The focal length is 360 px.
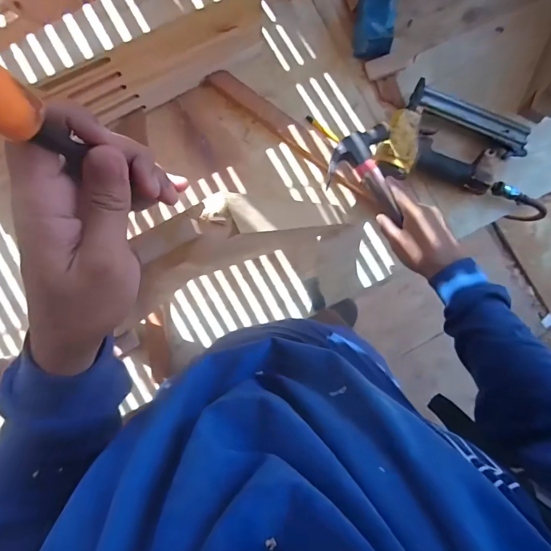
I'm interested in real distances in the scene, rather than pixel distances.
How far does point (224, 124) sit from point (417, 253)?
40.4 cm

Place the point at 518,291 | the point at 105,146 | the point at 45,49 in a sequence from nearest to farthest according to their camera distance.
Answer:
the point at 105,146
the point at 45,49
the point at 518,291

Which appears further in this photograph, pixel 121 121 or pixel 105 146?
pixel 121 121

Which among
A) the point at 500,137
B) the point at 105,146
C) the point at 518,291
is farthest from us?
the point at 518,291

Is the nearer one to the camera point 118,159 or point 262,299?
point 118,159

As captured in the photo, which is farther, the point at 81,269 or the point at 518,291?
the point at 518,291

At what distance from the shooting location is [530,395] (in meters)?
0.387

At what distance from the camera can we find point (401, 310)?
4.707ft

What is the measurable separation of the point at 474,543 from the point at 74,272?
230 mm

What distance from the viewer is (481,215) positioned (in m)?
0.621

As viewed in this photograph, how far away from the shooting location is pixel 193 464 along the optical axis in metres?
0.207

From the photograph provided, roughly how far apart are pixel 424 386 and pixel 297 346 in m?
1.212

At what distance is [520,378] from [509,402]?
0.032m

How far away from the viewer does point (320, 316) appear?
3.139 ft

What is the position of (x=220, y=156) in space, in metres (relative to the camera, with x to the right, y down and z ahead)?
(-0.097, -0.211, 0.647)

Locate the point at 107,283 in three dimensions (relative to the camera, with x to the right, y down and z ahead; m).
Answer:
(-0.088, 0.004, 0.191)

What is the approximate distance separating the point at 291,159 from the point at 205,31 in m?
0.229

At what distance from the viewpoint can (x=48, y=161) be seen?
0.571 ft

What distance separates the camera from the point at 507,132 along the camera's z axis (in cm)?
60.2

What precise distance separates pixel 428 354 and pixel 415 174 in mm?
918

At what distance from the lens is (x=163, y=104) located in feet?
2.103

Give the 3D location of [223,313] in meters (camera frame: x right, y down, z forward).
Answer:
(-0.091, 0.066, 0.638)

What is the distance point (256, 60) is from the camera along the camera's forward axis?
2.088 feet
